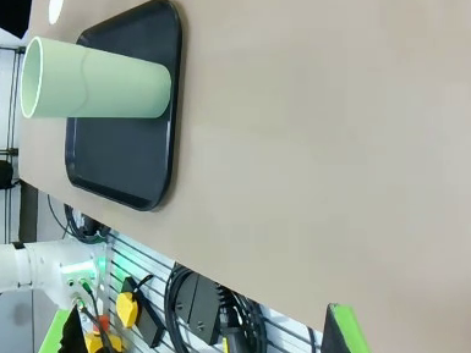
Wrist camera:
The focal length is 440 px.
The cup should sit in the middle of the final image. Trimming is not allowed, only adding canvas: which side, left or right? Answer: left
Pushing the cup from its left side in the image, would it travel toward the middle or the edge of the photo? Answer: the middle
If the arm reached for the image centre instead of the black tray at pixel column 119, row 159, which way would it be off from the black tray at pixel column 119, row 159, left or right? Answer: right
